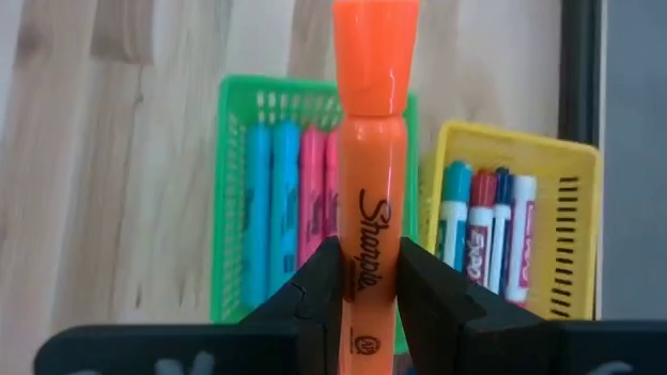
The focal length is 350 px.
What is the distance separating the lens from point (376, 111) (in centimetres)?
8.0

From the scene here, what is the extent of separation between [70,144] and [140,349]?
24.7 centimetres

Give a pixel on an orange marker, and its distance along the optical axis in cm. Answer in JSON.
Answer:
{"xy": [372, 156], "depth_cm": 8.1}

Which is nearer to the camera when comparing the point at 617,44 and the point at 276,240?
the point at 276,240

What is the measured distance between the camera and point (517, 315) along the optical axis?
6.0cm

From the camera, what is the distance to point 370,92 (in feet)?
0.260

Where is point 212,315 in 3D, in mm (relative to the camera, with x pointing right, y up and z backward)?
(-64, -67, -181)

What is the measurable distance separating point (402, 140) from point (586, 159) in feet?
0.677

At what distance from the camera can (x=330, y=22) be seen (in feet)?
0.853

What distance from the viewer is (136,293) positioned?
0.226 metres

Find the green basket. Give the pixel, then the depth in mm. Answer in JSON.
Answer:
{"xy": [280, 199], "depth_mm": 224}

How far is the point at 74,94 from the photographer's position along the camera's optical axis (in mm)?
228

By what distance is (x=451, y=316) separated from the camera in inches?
2.45

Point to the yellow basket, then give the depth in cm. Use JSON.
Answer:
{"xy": [505, 231], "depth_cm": 25.0}

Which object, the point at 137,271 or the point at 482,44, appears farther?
the point at 482,44

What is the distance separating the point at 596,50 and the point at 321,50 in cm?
22.6

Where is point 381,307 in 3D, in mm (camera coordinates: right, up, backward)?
(13, -32, -93)

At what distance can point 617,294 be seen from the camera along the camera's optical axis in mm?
324

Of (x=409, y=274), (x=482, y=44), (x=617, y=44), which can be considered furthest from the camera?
(x=617, y=44)

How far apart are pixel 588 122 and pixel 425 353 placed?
285 mm
